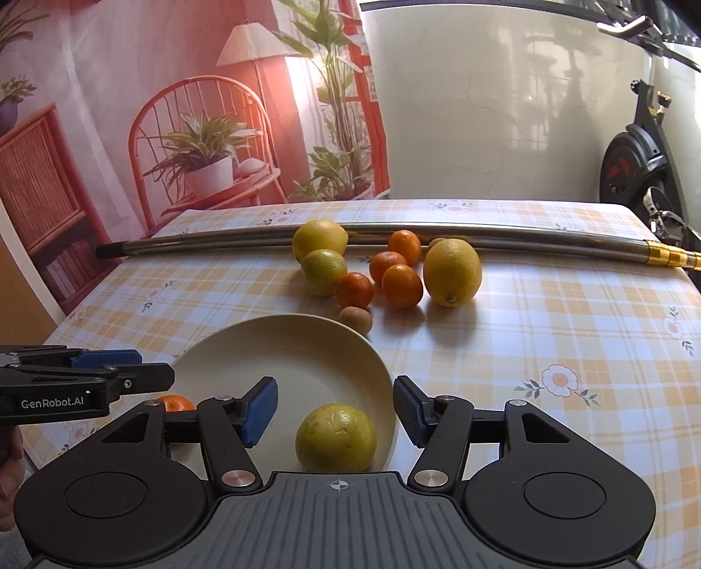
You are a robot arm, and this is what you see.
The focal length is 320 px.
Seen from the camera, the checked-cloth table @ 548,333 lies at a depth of 0.237 m.
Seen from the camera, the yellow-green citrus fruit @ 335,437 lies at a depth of 0.166 m.
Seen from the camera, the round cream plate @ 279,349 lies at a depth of 0.275 m.
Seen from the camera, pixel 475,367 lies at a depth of 0.233 m.
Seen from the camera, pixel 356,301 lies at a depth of 0.294 m.
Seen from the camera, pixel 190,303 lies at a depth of 0.376 m.
